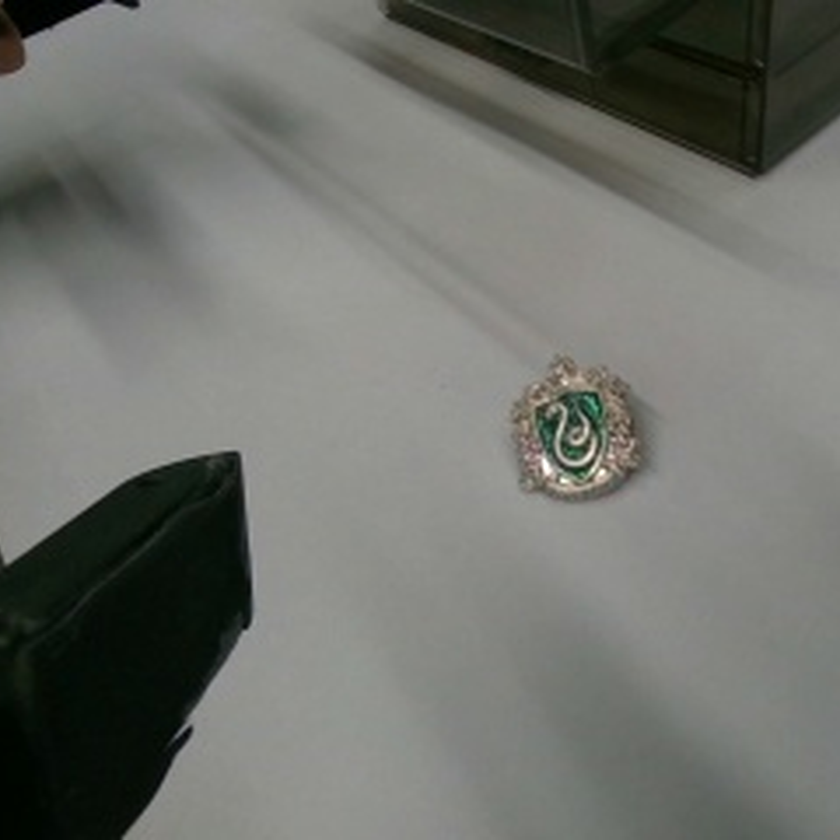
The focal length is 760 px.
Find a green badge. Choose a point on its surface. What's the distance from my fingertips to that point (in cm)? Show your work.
Where the fingertips would meet: pixel (590, 478), depth: about 11.2 cm
Green badge: pixel (579, 428), depth: about 20.0 cm
Forward = object depth - fingertip depth = 20.0 - 11.2 = 8.8 cm
Right of the fingertips: about 0.4 cm
Down from the fingertips: about -0.7 cm
Total distance = sqrt(forward^2 + right^2 + down^2) = sqrt(8.8^2 + 0.4^2 + (-0.7)^2) = 8.8 cm
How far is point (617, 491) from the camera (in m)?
0.197
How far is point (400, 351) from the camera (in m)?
0.243
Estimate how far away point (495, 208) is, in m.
0.275
